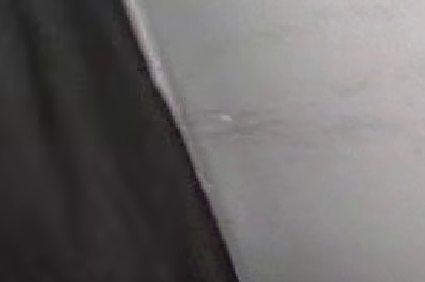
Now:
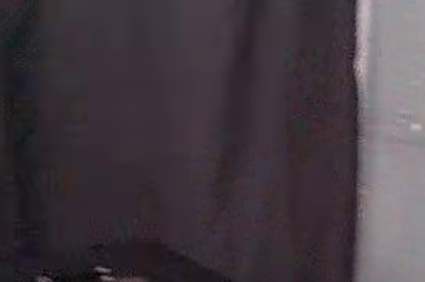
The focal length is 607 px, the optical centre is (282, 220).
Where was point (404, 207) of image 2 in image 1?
[245, 189]
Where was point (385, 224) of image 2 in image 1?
[238, 208]
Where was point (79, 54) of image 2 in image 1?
out of view
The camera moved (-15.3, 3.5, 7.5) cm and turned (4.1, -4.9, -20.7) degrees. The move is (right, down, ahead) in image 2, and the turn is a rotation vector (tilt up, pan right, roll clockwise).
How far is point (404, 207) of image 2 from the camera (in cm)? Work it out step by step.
In image 1: (245, 189)
Lens distortion: small
Corrected for the turn = (245, 189) rotated by (-4.1, 4.9, 20.7) degrees = (301, 230)
Disparity in x = 301 - 404 = -103 px
Pixels from centre = 301 - 282 = 19 px
Depth = (focal length * move right - pixels from centre * move ahead) / disparity = (607 * (-15.3) - 19 * 7.5) / (-103) = (-9287.1 - 142.5) / (-103) = -9429.6 / (-103) = 91.5 cm
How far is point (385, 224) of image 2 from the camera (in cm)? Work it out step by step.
In image 1: (238, 208)
Lens distortion: small
Corrected for the turn = (238, 208) rotated by (-4.1, 4.9, 20.7) degrees = (288, 245)
Disparity in x = 288 - 385 = -97 px
Pixels from centre = 288 - 282 = 6 px
Depth = (focal length * move right - pixels from centre * move ahead) / disparity = (607 * (-15.3) - 6 * 7.5) / (-97) = (-9287.1 - 45) / (-97) = -9332.1 / (-97) = 96.2 cm
